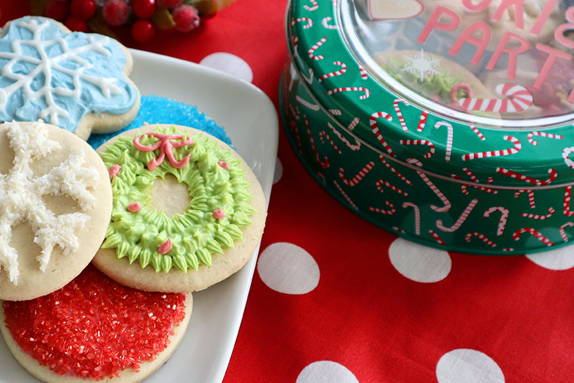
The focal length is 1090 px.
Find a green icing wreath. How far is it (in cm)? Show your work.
Pixel: (186, 225)
Opposite edges: (115, 204), (251, 199)
Span in pixels = sqrt((251 - 115)**2 + (204 - 199)**2) = 136 px
Actual span ~ 5.5 cm
Depth = focal length * actual span / span in pixels = 1090 * 5.5 / 136 = 44.1 cm
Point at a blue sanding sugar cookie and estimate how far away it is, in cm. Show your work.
Pixel: (166, 117)
Opposite edges: (90, 133), (221, 127)
Span in pixels = sqrt((221 - 90)**2 + (133 - 127)**2) = 131 px
Actual span ~ 5.8 cm
Depth = focal length * actual span / span in pixels = 1090 * 5.8 / 131 = 48.3 cm
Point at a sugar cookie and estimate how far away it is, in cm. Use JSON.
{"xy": [17, 209], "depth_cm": 40.8}
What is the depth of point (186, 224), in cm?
43.2
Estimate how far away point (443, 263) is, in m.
0.468
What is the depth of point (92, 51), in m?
0.481
